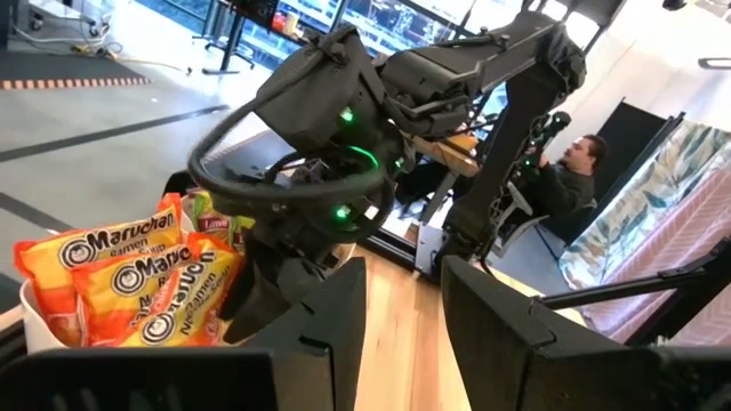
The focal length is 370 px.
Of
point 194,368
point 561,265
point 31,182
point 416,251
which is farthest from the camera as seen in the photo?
point 561,265

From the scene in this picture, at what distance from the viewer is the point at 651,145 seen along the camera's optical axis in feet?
9.30

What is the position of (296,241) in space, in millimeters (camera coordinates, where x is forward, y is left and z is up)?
(271, 53, -23)

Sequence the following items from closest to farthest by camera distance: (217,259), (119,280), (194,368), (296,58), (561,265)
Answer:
(194,368) < (296,58) < (119,280) < (217,259) < (561,265)

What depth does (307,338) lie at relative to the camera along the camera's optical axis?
0.06 meters

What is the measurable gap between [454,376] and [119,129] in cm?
262.1

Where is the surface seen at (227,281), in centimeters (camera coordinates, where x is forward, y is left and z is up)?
(33.2, 12.7, -6.5)

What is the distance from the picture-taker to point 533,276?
8.165 feet

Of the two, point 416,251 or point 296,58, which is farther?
point 416,251

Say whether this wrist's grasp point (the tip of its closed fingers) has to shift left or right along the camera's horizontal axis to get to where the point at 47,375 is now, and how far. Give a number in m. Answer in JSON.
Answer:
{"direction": "left", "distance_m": 0.041}

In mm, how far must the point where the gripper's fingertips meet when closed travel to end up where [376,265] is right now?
534

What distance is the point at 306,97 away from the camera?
22.6cm

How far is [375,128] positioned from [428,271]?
446 millimetres

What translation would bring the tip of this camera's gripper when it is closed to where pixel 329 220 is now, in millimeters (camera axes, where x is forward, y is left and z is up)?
(160, 39, 11)

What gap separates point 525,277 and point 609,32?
2.36m

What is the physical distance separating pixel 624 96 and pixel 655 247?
154.1 centimetres

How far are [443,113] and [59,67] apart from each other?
3.51m

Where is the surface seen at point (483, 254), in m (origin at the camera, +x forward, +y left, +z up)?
(0.643, -0.199, -0.078)

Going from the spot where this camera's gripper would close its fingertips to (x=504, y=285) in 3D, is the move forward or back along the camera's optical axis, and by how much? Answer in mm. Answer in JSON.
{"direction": "back", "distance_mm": 25}

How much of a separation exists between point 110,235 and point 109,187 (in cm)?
189.6

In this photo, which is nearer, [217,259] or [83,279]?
[83,279]

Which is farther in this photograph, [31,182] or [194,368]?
[31,182]

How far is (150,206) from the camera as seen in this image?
1840mm

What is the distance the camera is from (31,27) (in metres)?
2.74

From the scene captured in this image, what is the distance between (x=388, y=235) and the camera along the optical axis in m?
0.72

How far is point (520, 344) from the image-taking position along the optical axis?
6.1cm

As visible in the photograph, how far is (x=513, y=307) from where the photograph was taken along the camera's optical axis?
0.07 m
